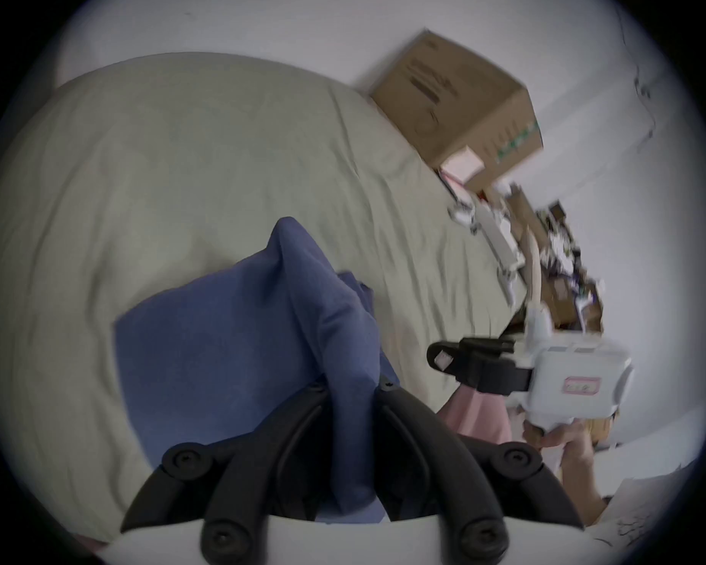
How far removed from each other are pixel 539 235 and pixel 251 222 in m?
1.789

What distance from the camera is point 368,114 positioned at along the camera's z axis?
626mm

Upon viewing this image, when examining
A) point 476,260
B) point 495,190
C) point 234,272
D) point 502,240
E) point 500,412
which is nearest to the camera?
point 234,272

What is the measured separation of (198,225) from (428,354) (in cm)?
29.8

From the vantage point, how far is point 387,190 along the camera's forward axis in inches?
16.16

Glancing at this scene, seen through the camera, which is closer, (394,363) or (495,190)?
(394,363)

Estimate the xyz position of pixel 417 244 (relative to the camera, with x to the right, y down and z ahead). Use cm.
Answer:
(12.1, -7.2, 38.9)

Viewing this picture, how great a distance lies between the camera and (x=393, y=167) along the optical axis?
0.484 metres

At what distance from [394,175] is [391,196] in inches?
3.98

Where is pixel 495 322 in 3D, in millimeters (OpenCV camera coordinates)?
(360, 100, 466)

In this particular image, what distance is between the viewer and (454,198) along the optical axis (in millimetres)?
683

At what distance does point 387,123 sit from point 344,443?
0.931 m

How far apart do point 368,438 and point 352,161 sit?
1.438 ft

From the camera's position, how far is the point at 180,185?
0.613 ft

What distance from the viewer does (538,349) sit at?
0.155m

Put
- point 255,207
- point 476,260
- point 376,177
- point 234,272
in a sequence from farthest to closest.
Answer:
point 476,260 → point 376,177 → point 255,207 → point 234,272

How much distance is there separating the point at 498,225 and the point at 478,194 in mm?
451

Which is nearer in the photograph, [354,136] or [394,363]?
[394,363]

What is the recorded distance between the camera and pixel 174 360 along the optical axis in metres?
0.124

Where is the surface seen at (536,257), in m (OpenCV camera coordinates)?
(0.904, -0.128, 0.816)

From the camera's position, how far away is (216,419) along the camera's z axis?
12.3 centimetres

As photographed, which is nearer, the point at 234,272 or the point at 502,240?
the point at 234,272

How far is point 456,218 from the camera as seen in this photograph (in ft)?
1.885
